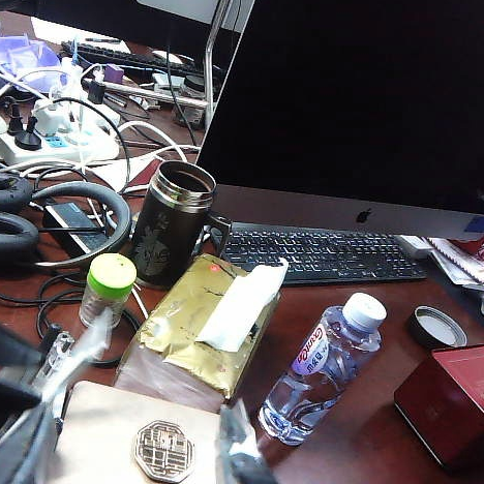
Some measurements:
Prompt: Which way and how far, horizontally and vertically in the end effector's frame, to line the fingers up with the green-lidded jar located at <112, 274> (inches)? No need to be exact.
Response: left: 3 inches and down: 9 inches

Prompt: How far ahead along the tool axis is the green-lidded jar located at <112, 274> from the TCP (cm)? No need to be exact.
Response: 34 centimeters

